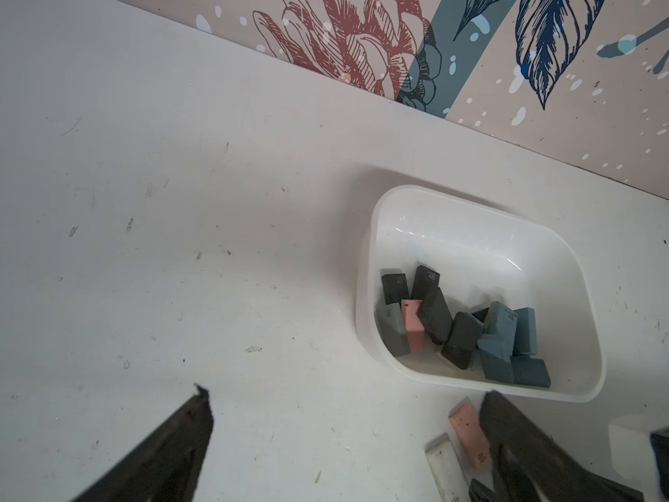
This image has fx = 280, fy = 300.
Between the spot at <518, 441> and the storage box at pixel <463, 202>, how much farther out is the latter?
20.7 cm.

Guess how far the pink eraser at pixel <468, 435> is from the lens.
26.1 cm.

Along the viewing direction, how far away is the spot at <654, 83>?
38.8 cm.

